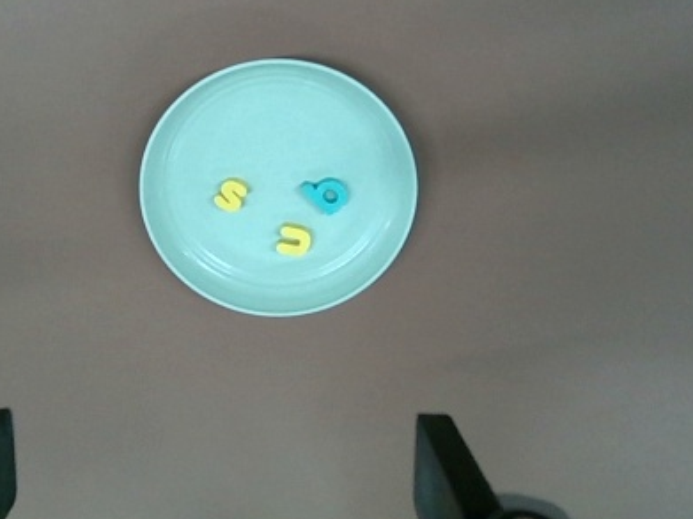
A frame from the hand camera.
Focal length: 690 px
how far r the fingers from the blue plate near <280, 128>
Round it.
approx 35 cm
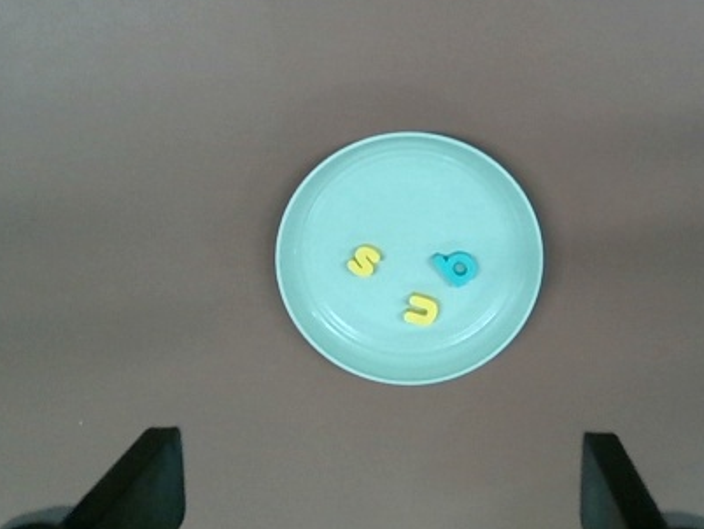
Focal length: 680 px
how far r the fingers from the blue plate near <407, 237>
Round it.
approx 36 cm
